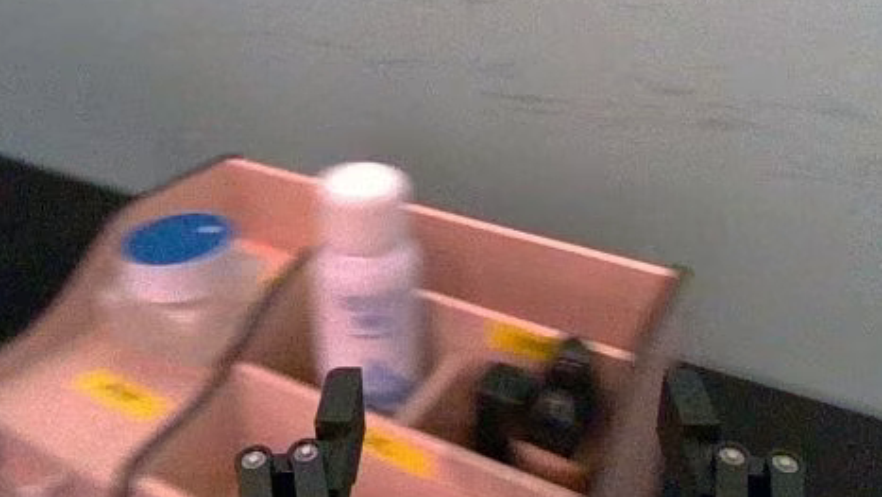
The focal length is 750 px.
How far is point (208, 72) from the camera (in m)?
0.606
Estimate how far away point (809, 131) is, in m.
0.406
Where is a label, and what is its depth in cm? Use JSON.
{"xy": [116, 392], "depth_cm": 33.7}
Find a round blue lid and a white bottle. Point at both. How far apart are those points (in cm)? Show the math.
Round blue lid: pixel (195, 235), depth ≈ 35.5 cm
White bottle: pixel (367, 316), depth ≈ 29.7 cm
Difference in the image plane ≈ 9.5 cm
Depth difference = 35.5 − 29.7 = 5.8 cm
Distance = √(difference in the image plane² + depth difference²) = √(9.5² + 5.8²) = 11.1 cm
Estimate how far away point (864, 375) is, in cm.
44.2
